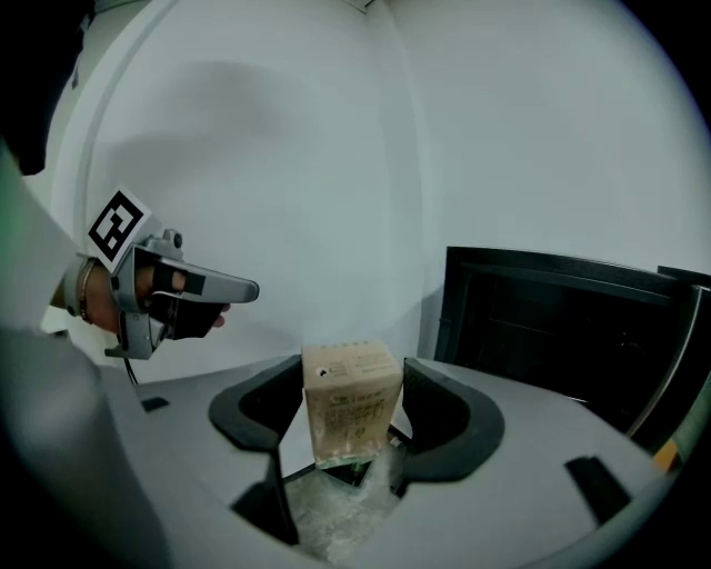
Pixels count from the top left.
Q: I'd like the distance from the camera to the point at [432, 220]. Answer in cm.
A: The point at [432, 220] has a depth from the camera of 54.4 cm.
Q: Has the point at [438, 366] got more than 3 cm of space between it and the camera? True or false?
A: true
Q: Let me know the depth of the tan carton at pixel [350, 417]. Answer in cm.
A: From the lens, the tan carton at pixel [350, 417] is about 7.8 cm away.
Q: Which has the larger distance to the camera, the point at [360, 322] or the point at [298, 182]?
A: When the point at [360, 322] and the point at [298, 182] are compared by camera distance, the farther is the point at [360, 322].
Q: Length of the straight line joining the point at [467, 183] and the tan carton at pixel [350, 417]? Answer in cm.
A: The tan carton at pixel [350, 417] lies at a distance from the point at [467, 183] of about 63.6 cm.
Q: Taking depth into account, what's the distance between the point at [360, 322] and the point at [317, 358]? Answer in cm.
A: Going straight from the point at [360, 322] to the point at [317, 358] covers 54.4 cm.
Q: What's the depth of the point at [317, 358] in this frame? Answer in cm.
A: The point at [317, 358] appears at a camera distance of 8.9 cm.
